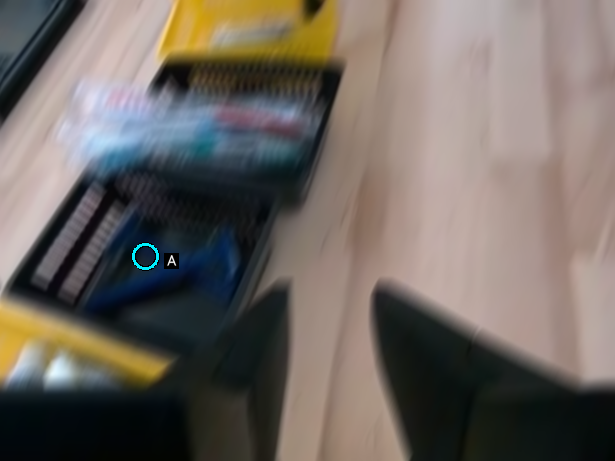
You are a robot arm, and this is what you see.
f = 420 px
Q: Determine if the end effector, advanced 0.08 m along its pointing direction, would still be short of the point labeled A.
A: Yes
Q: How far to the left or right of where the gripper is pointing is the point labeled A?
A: Best guess: 0.126 m to the left.
